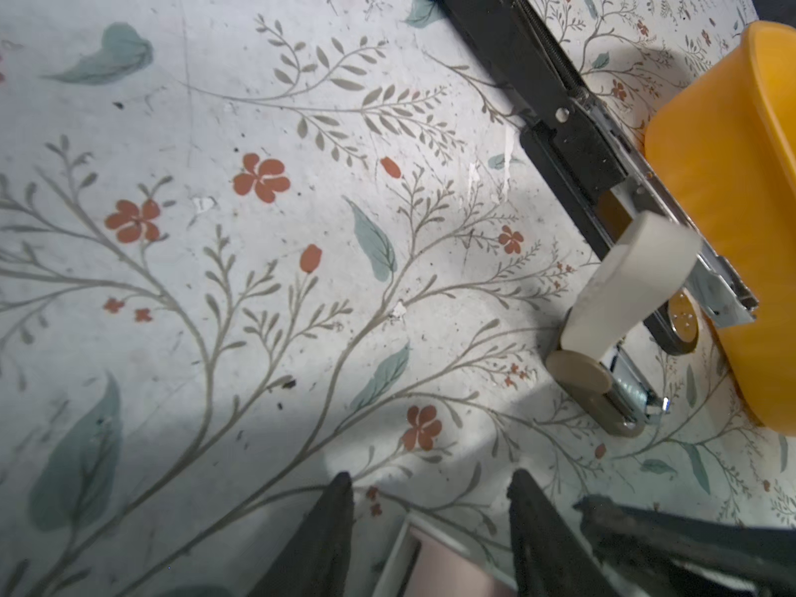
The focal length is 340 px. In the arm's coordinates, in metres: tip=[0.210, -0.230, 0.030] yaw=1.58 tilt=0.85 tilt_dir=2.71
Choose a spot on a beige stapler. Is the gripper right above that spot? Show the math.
Beige stapler: at (623, 288)
Spot straight below the gripper: (400, 478)
Error right in the picture ≈ 0.044 m
Error up in the picture ≈ 0.052 m
Picture right, in the arm's axes = (cos(yaw), sin(yaw)) = (cos(1.58), sin(1.58)) = (-0.009, 1.000)
Picture up, in the arm's axes = (-sin(yaw), cos(yaw)) = (-1.000, -0.009)
Move = error right × picture right + error up × picture up = 0.044 × (-0.009, 1.000) + 0.052 × (-1.000, -0.009) = (-0.052, 0.044) m
Goal = tip + move = (0.210, -0.230) + (-0.052, 0.044) = (0.158, -0.186) m
Distance to move = √((-0.052)² + 0.044²) = 0.068 m
Lined up (within 0.02 m)? 0.068 ≥ 0.02, so no
